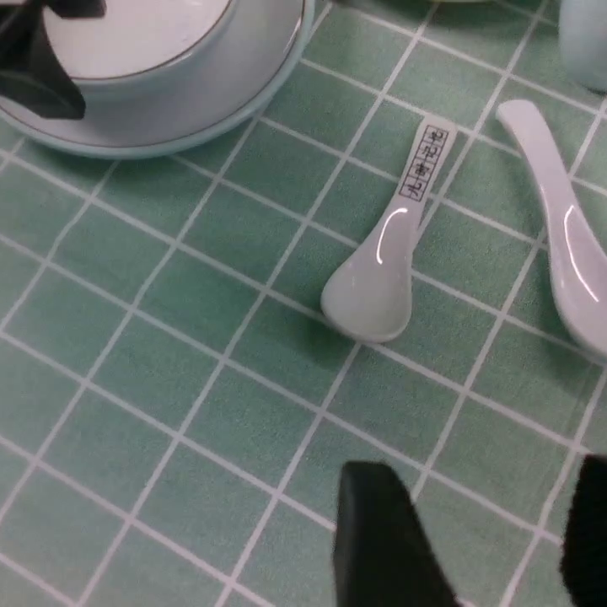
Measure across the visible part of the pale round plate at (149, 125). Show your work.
True size ≈ 14.0 cm
Edges: (36, 140), (307, 39)
Size in the image = sqrt((307 - 36)^2 + (140 - 39)^2) = 289 px
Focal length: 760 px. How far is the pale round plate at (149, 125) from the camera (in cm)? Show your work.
Depth = focal length * true size / size in the image = 760 * 14.0 / 289 = 36.8 cm
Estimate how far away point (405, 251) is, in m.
0.346
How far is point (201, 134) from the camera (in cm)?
35.7
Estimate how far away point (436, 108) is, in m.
0.380
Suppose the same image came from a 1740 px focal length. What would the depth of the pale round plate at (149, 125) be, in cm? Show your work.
Depth = focal length * true size / size in the image = 1740 * 14.0 / 289 = 84.3 cm
